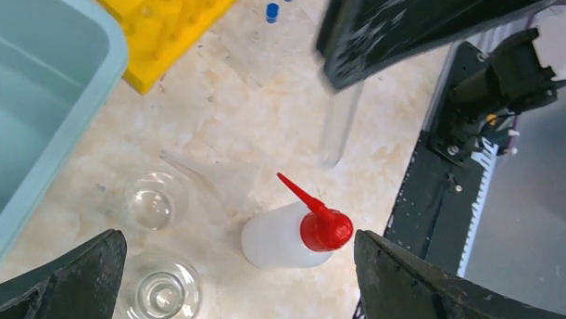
Lining my fingers up with the squeeze bottle at x=293, y=236 takes a sideways move of 45 mm right.
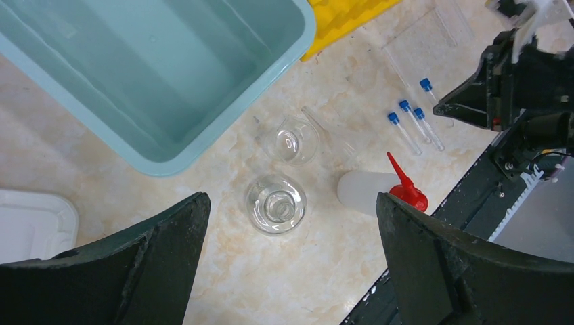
Lining my fingers up with the test tube at x=393, y=118 takes a sideways move of 160 mm right.
